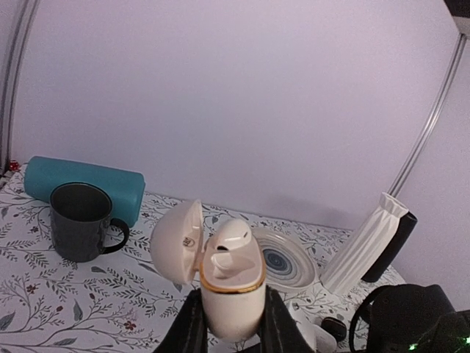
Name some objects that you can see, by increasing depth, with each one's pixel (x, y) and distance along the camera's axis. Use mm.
1. dark gray mug: [81, 218]; 331 mm
2. teal cylinder: [125, 189]; 376 mm
3. white cylindrical object: [364, 246]; 440 mm
4. black cylinder: [407, 223]; 514 mm

